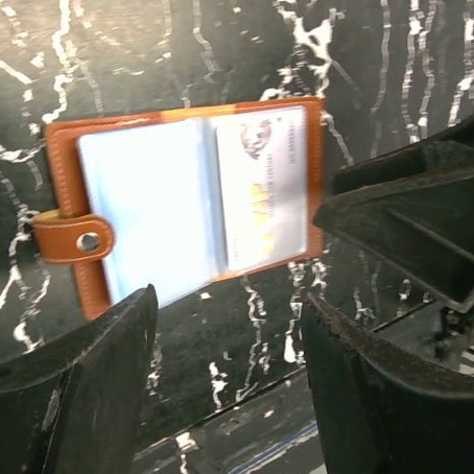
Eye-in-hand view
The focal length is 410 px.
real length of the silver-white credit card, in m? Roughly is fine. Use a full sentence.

Based on the photo, the length of the silver-white credit card is estimated at 0.09 m.

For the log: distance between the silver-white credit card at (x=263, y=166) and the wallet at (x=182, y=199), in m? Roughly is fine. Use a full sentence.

The 3D distance between the silver-white credit card at (x=263, y=166) and the wallet at (x=182, y=199) comes to 0.05 m.

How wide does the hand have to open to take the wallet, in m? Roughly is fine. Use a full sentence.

The real-world width of the wallet is close to 0.10 m.

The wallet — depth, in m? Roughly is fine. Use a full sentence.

The range from the camera to the wallet is 0.22 m.

